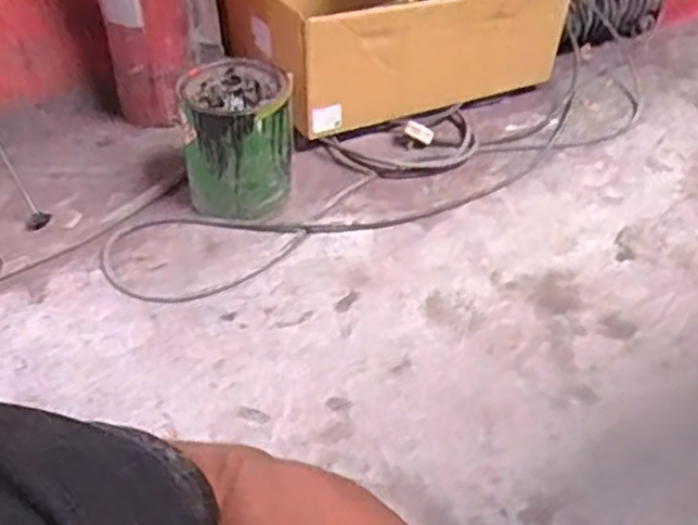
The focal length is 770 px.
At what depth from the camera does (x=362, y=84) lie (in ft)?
4.30

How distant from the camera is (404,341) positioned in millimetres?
1005

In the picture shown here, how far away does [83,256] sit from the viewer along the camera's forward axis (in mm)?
1107

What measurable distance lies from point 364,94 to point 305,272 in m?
0.40

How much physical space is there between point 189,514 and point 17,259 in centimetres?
91.8

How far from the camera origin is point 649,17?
1.59 m

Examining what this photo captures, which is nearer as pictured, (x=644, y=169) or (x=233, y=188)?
(x=233, y=188)

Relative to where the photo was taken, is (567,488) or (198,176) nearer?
(567,488)

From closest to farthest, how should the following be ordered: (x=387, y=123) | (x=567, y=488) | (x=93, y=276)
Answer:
(x=567, y=488) → (x=93, y=276) → (x=387, y=123)

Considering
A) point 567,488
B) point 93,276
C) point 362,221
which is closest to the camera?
point 567,488

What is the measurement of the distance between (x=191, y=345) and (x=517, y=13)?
77.4 cm

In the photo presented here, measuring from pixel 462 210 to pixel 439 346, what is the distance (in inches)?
11.04

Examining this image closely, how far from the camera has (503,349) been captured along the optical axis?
1.00 m

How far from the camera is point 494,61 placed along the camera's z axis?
1.36 m

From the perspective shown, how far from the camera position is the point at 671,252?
1141 millimetres

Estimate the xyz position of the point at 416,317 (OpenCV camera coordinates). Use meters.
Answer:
(0.092, 0.075, 1.040)

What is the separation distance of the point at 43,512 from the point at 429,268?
0.92 m

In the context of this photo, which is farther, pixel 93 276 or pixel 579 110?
pixel 579 110

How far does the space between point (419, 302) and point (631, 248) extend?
34.1cm

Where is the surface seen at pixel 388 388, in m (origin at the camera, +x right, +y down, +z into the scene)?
(0.049, 0.158, 0.949)

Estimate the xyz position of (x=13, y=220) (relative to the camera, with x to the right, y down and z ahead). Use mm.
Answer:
(-500, -61, 1147)

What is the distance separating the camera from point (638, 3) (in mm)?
1562

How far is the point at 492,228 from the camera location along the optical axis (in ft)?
3.85
